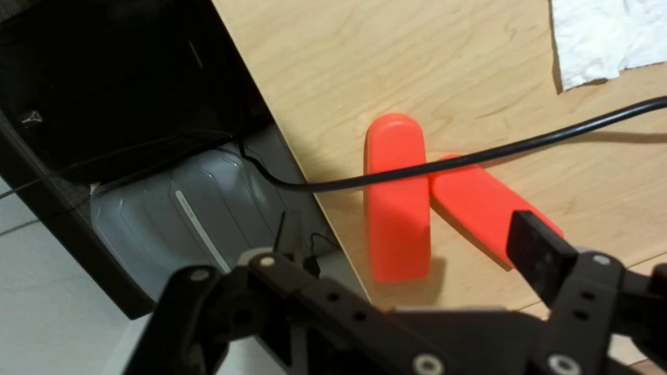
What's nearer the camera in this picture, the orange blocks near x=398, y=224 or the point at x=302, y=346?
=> point at x=302, y=346
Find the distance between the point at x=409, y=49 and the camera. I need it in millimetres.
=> 224
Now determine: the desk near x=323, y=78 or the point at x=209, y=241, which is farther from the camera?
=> point at x=209, y=241
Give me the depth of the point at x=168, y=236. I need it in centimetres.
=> 86.7
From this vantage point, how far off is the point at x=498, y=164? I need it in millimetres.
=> 258
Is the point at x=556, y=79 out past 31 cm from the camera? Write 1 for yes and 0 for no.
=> 0
